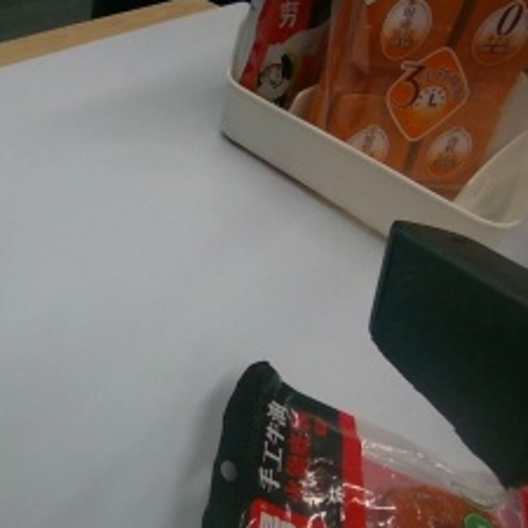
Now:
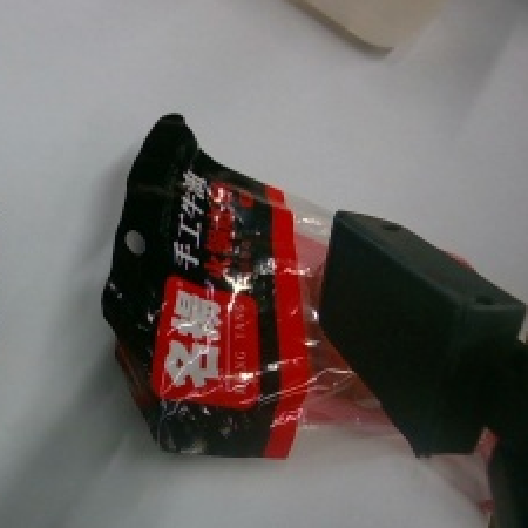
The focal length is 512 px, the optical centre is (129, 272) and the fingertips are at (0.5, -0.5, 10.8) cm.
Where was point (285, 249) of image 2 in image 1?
[353, 477]
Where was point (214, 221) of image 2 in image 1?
[293, 447]
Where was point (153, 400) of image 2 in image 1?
out of view
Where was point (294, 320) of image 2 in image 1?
out of view
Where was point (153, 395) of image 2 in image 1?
out of view
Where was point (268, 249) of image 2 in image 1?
[339, 478]
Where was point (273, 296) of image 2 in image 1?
[341, 524]
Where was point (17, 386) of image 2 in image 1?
out of view
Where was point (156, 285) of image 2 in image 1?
[244, 509]
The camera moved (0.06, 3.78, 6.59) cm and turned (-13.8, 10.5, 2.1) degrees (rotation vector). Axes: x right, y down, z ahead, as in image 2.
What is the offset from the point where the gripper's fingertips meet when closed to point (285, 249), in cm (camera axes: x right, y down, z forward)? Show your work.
Same point in image 1: (353, 477)
Lens distortion: small
Corrected for the turn = (353, 477) rotated by (13.8, -10.5, -2.1) degrees = (243, 331)
Parallax in y = 331 - 249 = 82 px
Pixels from centre = 331 - 272 = 59 px
Depth = (focal length * move down - pixels from centre * move ahead) / parallax = (512 * 3.78 - 59 * 6.59) / 82 = (1935.36 - 388.81) / 82 = 1546.55 / 82 = 18.9 cm
Right of the camera = (x - centre x) * depth / focal length = (285 - 129) * 18.9 / 512 = 5.8 cm
Down from the camera = (y - centre y) * depth / focal length = (249 - 272) * 18.9 / 512 = -0.8 cm
From the fingertips = (right, down, depth) - fingertips = (5.8, -0.8, 18.9) - (0.5, -0.5, 10.8) = (5.3, -0.3, 8.1) cm
Between the fingers? no
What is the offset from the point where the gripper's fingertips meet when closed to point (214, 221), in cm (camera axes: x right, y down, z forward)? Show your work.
Same point in image 1: (293, 447)
Lens distortion: small
Corrected for the turn = (293, 447) rotated by (13.8, -10.5, -2.1) degrees = (192, 309)
Parallax in y = 309 - 221 = 88 px
Pixels from centre = 309 - 272 = 37 px
Depth = (focal length * move down - pixels from centre * move ahead) / parallax = (512 * 3.78 - 37 * 6.59) / 88 = (1935.36 - 243.83) / 88 = 1691.53 / 88 = 19.2 cm
Right of the camera = (x - centre x) * depth / focal length = (214 - 129) * 19.2 / 512 = 3.2 cm
Down from the camera = (y - centre y) * depth / focal length = (221 - 272) * 19.2 / 512 = -1.9 cm
From the fingertips = (right, down, depth) - fingertips = (3.2, -1.9, 19.2) - (0.5, -0.5, 10.8) = (2.7, -1.4, 8.4) cm
Between the fingers? no
